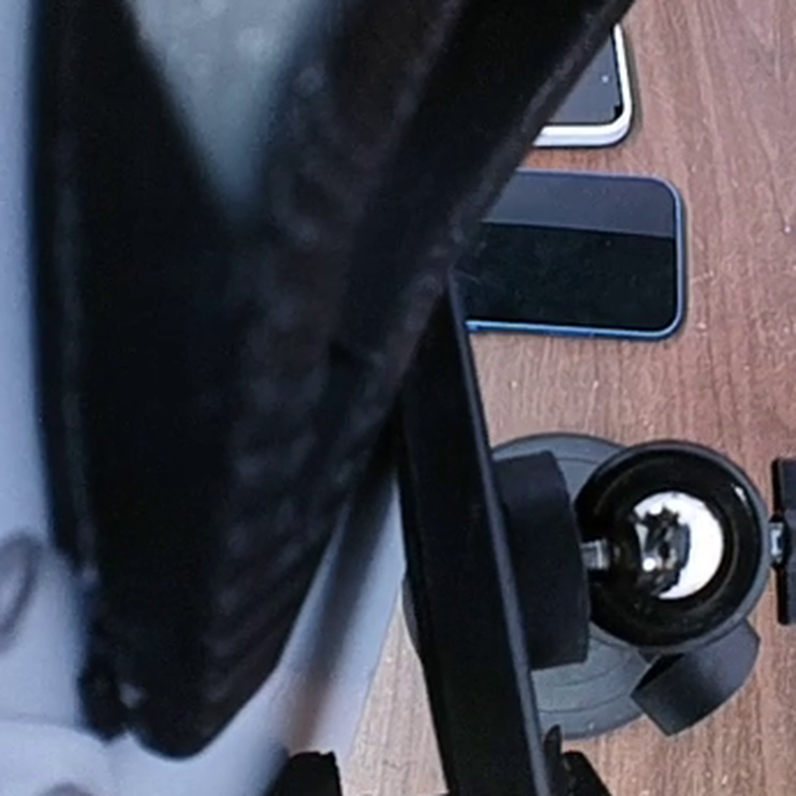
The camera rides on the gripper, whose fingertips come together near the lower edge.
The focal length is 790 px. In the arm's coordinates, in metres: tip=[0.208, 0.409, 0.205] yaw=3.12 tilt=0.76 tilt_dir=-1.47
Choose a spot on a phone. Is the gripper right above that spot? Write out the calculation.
Phone: at (579, 255)
Where the gripper would land: (440, 787)
Error right in the picture ≈ 0.038 m
Error up in the picture ≈ 0.167 m
Picture right, in the arm's axes = (cos(yaw), sin(yaw)) = (cos(3.12), sin(3.12)) = (-1.000, 0.022)
Picture up, in the arm's axes = (-sin(yaw), cos(yaw)) = (-0.022, -1.000)
Move = error right · picture right + error up · picture up = 0.038 · (-1.000, 0.022) + 0.167 · (-0.022, -1.000) = (-0.042, -0.166) m
Goal = tip + move = (0.208, 0.409) + (-0.042, -0.166) = (0.166, 0.243) m
Length of the move = √((-0.042)² + (-0.166)²) = 0.171 m
Lined up (within 0.02 m)? 0.171 ≥ 0.02, so no
